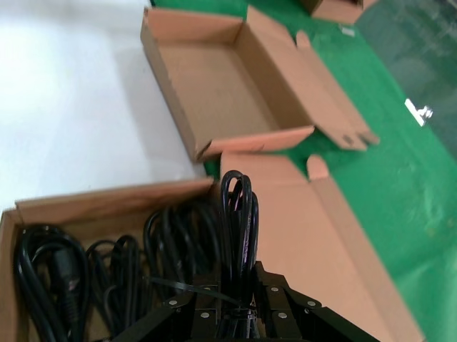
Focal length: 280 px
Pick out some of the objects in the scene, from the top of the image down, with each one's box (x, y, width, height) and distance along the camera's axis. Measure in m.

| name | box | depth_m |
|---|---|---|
| open brown cardboard box | [141, 7, 237, 153] | 0.462 |
| open brown cardboard box | [0, 154, 423, 188] | 0.359 |

